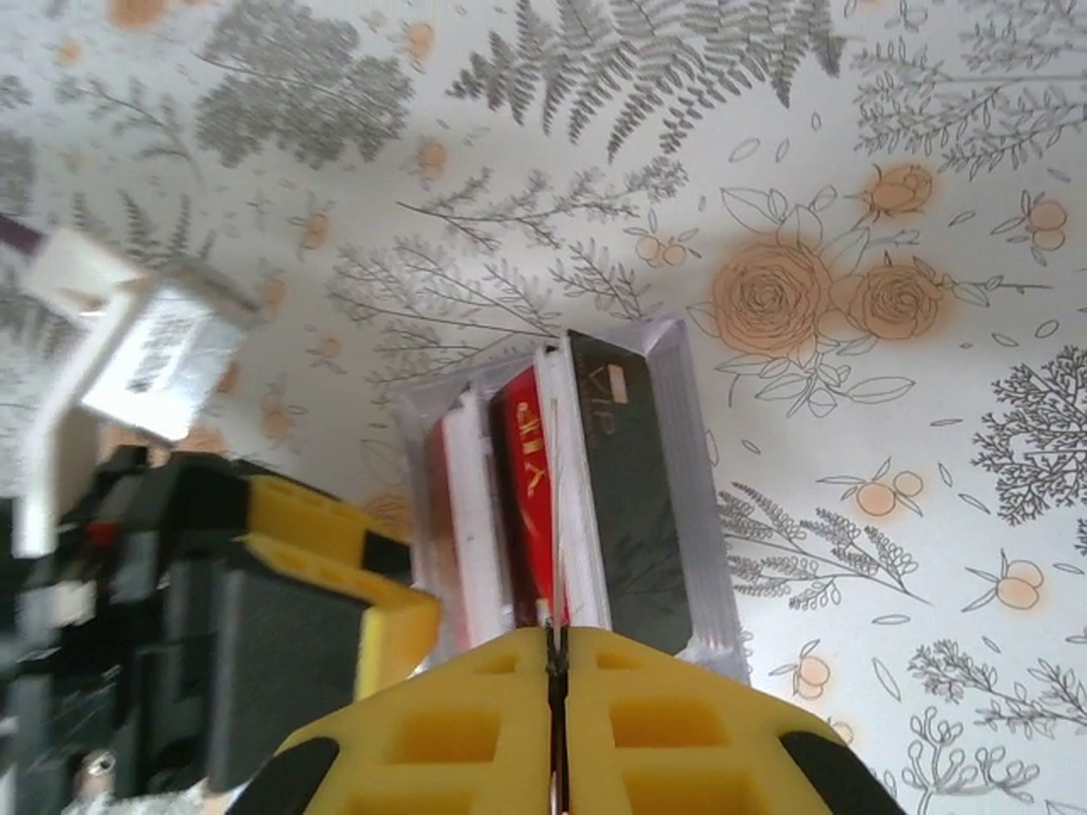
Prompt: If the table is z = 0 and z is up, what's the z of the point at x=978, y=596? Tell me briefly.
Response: Its height is 0 millimeters.

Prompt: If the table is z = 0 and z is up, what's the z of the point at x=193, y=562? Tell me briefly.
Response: It's 115 millimeters up.

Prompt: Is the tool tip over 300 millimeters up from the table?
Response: No.

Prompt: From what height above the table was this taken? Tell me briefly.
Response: The camera is at 242 millimeters.

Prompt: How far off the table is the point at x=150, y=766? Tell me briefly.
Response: Its height is 107 millimeters.

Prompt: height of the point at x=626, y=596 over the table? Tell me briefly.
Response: It's 73 millimeters up.

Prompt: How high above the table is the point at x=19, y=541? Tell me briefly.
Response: Its height is 125 millimeters.

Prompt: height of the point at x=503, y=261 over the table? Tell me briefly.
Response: Its height is 0 millimeters.

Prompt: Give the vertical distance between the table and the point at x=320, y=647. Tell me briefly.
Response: Its height is 95 millimeters.

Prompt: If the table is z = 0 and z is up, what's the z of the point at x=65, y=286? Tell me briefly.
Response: It's 121 millimeters up.

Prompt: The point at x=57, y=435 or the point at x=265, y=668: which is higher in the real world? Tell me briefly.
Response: The point at x=57, y=435 is higher.

